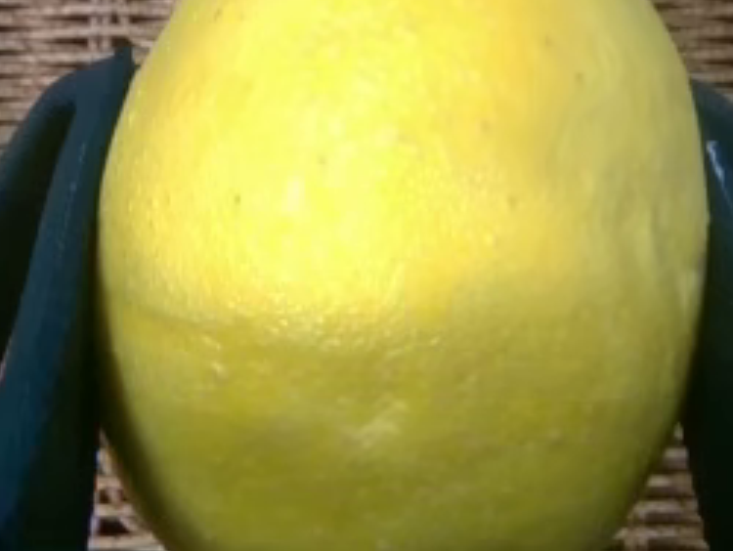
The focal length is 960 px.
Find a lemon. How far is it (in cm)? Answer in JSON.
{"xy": [400, 247], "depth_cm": 8.2}
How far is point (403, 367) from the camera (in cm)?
8.3
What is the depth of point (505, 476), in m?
0.086
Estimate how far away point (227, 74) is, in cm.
9.2
